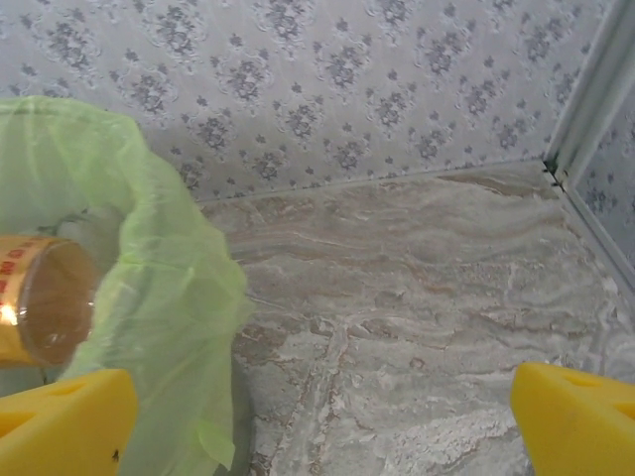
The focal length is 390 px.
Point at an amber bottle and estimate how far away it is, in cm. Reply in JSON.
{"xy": [45, 312], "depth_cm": 19.0}
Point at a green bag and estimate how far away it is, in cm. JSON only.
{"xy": [170, 279], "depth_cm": 14.0}
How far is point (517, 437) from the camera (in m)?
0.335
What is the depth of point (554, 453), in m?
0.079
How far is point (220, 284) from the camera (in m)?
0.165
